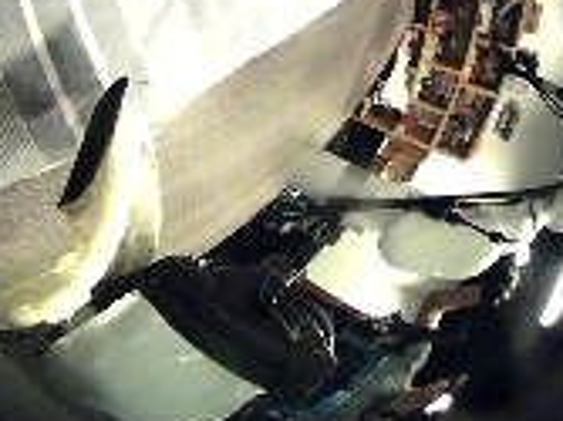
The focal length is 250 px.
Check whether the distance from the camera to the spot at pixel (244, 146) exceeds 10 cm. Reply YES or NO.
YES
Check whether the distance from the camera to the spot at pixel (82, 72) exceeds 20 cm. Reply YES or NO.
NO
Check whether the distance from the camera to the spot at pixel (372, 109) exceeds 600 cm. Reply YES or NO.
NO
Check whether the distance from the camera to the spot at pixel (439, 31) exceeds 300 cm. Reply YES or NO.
NO
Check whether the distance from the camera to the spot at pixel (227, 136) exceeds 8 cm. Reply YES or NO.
YES
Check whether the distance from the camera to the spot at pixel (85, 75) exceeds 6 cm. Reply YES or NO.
YES
